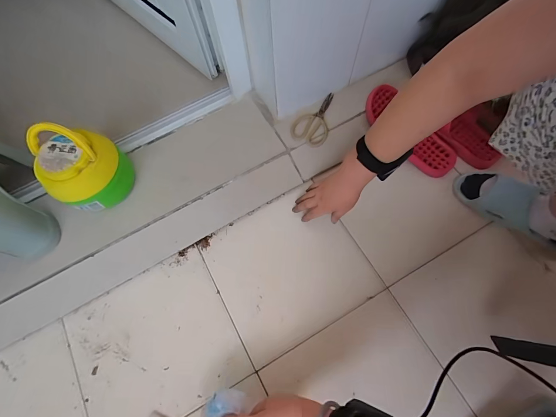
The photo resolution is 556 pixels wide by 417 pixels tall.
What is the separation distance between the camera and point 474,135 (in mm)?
675

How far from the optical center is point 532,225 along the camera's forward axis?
22.02 inches

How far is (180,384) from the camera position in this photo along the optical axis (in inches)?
20.32

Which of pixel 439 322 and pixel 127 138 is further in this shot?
pixel 127 138

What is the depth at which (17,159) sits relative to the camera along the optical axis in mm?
620

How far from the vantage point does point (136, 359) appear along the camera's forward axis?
1.757 feet

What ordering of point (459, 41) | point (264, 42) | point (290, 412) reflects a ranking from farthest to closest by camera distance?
1. point (264, 42)
2. point (290, 412)
3. point (459, 41)

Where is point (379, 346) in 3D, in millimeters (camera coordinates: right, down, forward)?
(193, 264, 531)

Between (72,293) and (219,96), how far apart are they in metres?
0.55

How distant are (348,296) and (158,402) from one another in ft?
1.33

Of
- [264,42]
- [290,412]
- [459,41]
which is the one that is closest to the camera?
[459,41]

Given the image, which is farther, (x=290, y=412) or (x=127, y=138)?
(x=127, y=138)

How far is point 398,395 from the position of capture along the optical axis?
0.49m

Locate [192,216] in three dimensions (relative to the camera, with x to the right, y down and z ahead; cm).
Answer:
(-18.6, 1.6, 60.4)

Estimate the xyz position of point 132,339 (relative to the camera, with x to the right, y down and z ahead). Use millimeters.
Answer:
(-288, 259, 550)

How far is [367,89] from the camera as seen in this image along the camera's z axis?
2.330ft

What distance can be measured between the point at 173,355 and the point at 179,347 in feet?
0.05

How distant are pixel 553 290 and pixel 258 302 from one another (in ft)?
1.91

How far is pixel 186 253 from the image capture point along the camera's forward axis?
606 millimetres

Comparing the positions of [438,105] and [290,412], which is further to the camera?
[290,412]

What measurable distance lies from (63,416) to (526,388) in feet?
2.75

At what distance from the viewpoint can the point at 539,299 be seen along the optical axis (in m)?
0.54

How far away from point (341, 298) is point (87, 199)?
1.742 feet
